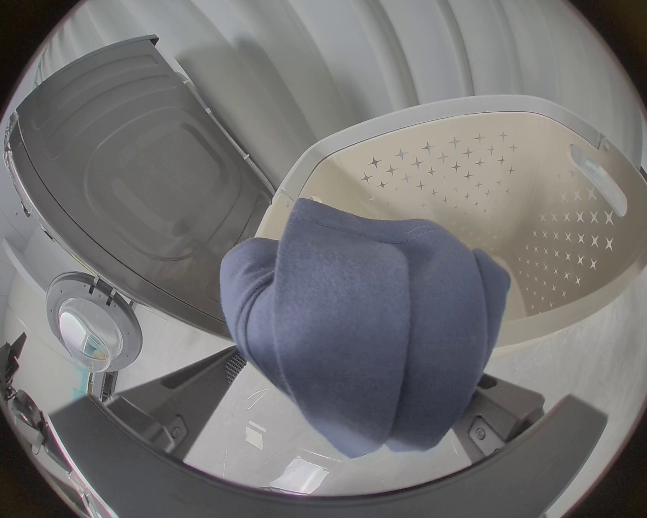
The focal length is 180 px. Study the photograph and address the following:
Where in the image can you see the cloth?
[363,324]

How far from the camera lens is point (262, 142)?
468 millimetres

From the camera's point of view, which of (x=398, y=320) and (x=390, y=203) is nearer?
(x=398, y=320)

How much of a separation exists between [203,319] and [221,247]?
13.8 centimetres

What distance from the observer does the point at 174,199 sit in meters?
0.23

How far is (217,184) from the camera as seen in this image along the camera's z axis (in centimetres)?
31.1

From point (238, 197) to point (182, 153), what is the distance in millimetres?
152

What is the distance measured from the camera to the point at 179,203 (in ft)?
0.78

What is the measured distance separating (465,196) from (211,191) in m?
0.47

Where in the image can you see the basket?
[485,196]

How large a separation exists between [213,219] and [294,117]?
37.0 cm

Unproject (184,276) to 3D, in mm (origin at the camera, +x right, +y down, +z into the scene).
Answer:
(-225, 28, 237)

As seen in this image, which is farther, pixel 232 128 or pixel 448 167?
pixel 232 128

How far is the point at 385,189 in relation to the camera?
26.4cm

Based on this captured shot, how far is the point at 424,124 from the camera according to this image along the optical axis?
0.17 m

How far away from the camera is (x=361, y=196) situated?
0.28 meters

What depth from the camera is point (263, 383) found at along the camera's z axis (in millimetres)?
420

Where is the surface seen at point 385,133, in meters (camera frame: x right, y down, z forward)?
(0.083, -0.168, 0.197)

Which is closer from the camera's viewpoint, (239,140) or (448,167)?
(448,167)
